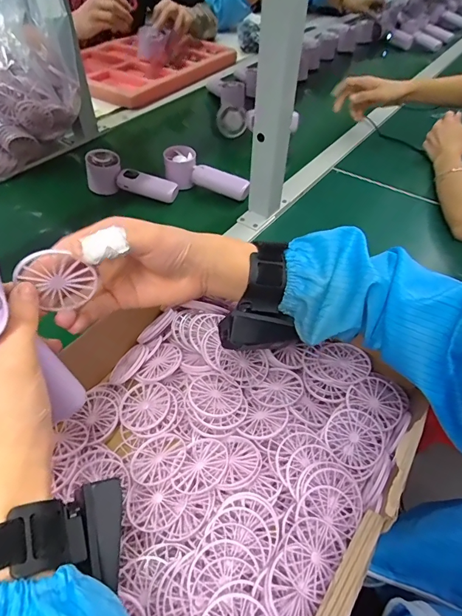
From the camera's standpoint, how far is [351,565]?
0.26 m

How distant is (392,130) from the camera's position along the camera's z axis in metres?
0.84

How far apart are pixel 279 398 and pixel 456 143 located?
0.68 meters

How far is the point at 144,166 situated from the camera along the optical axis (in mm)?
1292

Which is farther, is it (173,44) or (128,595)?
(173,44)

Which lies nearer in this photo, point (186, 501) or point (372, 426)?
point (186, 501)

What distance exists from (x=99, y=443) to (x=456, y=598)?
0.31m

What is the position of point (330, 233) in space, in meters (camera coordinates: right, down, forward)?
(0.084, -0.063, 0.329)

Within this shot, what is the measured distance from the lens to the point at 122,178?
64.5 centimetres

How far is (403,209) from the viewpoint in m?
0.68

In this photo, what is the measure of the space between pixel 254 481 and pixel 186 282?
173 millimetres

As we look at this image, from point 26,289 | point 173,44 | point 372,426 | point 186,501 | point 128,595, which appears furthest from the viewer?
point 173,44

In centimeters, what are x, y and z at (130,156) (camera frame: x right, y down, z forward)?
(-32.7, -49.3, 126.4)

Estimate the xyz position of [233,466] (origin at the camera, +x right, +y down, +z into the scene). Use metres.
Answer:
(0.002, 0.133, 0.325)

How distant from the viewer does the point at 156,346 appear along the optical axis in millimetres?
413

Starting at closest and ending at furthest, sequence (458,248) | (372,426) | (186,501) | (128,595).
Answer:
(128,595) → (186,501) → (372,426) → (458,248)

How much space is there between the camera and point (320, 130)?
0.80m

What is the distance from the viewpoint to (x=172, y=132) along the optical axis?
1142 mm

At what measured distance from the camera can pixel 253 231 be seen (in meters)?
0.61

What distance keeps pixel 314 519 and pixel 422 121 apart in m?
0.88

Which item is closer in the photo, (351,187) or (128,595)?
(128,595)

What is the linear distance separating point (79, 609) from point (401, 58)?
1.63 meters

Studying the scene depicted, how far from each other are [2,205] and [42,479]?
0.63m
